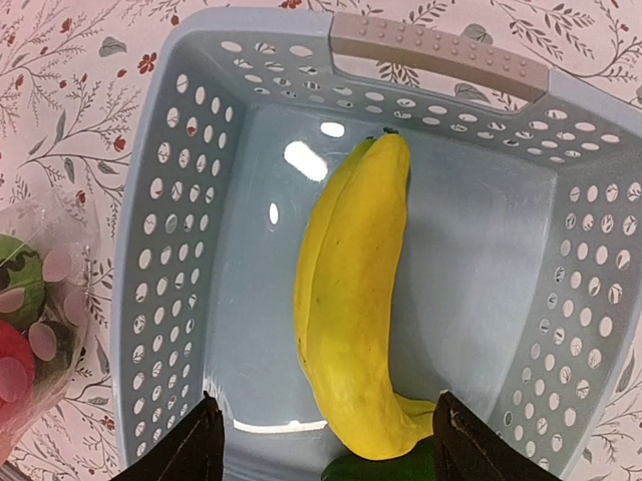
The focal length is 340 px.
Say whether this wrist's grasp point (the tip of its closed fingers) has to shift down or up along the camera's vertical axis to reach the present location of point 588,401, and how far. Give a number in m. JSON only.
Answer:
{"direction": "down", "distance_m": 0.017}

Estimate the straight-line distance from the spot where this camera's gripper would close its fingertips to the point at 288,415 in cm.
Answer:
12.3

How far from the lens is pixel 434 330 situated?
185 millimetres

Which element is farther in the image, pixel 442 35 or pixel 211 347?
pixel 211 347

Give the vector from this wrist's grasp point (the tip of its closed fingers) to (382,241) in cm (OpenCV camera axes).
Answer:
(2.2, -5.1, 3.7)

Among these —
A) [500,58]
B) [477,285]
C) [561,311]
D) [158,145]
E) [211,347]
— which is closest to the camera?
[500,58]

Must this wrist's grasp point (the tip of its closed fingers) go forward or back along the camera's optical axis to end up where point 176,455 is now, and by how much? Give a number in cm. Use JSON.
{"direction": "back", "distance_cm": 3.2}

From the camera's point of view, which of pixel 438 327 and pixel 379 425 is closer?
pixel 379 425

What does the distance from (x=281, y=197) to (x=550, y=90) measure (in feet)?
0.47

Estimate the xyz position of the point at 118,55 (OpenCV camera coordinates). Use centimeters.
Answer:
(-15.2, -13.7, 19.9)

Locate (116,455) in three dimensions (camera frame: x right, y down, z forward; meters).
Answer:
(-0.182, 0.192, 0.222)

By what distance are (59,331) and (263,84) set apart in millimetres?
205

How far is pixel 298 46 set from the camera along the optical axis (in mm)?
112

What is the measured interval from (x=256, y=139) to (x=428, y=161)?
99 mm

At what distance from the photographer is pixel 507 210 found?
0.18m

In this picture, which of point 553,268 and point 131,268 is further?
point 553,268

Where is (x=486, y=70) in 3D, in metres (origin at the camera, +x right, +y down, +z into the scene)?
(0.055, -0.057, 0.097)

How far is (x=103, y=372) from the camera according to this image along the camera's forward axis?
21.6 cm

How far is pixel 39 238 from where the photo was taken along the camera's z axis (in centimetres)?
21.6

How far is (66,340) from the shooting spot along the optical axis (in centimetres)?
18.3

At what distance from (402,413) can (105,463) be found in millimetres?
283

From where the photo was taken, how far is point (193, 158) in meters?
0.15

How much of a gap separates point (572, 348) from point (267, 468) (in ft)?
0.68

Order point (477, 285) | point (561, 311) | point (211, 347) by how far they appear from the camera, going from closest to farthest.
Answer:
point (561, 311) < point (477, 285) < point (211, 347)

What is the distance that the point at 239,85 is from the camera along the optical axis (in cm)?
15.8

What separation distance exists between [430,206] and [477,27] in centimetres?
12.3

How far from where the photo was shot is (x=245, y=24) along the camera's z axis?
105 mm
